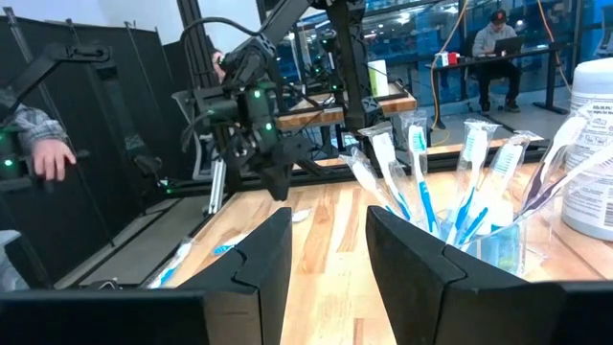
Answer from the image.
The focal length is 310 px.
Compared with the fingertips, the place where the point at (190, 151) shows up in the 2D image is higher.
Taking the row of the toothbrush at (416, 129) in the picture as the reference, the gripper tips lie below it.
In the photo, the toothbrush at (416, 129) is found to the right of the gripper.
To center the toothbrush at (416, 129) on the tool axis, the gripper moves 11.2 cm right and 2.4 cm down.
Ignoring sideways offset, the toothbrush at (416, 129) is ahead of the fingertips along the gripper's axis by 24.4 cm.
